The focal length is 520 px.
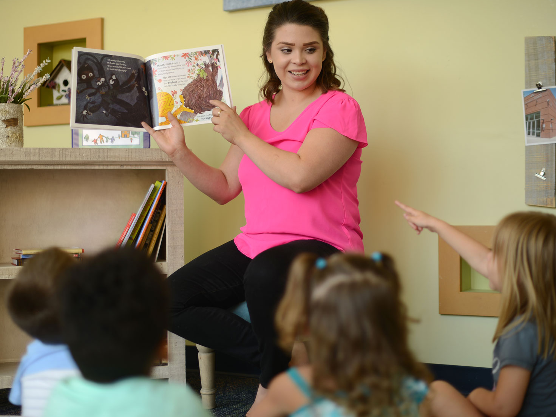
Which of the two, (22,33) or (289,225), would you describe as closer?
(289,225)

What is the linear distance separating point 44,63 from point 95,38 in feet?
1.99

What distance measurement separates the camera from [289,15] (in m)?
1.55

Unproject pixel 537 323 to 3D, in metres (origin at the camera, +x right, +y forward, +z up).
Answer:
(0.50, 0.98, -0.22)

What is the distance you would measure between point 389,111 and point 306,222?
0.75 meters

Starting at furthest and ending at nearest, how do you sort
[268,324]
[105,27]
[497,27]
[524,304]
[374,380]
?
[105,27], [497,27], [268,324], [524,304], [374,380]

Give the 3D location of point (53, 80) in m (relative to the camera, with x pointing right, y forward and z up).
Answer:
(-1.03, 2.40, 0.59)

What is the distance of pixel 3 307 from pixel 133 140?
809 mm

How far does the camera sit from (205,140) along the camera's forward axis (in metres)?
2.23

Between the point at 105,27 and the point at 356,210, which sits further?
the point at 105,27

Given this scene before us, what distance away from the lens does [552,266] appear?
3.26ft

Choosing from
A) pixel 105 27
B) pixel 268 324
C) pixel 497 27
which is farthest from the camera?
pixel 105 27

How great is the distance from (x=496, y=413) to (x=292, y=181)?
28.6 inches

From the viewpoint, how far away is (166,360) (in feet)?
5.55

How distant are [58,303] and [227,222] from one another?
142 cm

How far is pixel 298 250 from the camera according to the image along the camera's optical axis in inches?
52.8

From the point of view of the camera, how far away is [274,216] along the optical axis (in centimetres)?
147

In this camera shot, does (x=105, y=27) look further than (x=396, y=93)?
Yes

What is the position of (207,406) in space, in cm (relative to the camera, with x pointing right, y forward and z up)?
(-24, 175, -67)

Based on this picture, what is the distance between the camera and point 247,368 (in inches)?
83.3

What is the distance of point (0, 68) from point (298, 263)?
206 cm

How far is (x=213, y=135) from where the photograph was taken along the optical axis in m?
2.22

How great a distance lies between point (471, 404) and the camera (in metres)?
1.04
